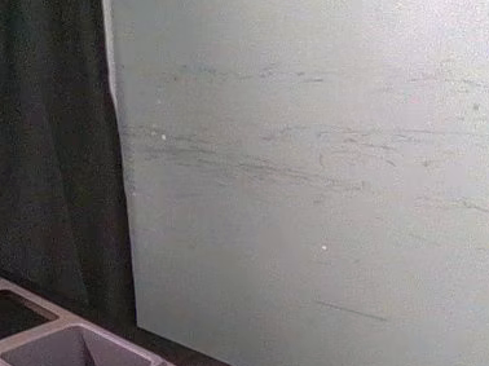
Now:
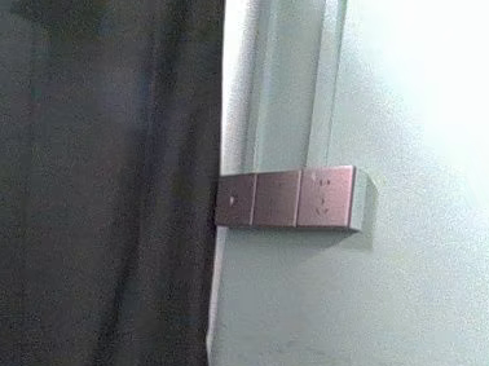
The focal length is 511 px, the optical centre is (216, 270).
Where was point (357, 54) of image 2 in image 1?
out of view
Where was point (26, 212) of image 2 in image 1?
out of view
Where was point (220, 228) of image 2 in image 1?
out of view
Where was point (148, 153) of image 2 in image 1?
out of view
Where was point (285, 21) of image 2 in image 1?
out of view
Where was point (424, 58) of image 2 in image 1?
out of view
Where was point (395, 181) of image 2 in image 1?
out of view
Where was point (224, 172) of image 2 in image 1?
out of view
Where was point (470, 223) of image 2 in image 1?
out of view
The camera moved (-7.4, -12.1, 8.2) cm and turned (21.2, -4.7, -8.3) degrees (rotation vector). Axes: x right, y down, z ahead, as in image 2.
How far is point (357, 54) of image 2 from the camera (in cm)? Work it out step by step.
Same point in image 1: out of view, so can't triangulate
Depth by eye ~ 75.2 cm
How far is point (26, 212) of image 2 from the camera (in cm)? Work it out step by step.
Same point in image 1: out of view, so can't triangulate
Depth by eye ~ 76.5 cm
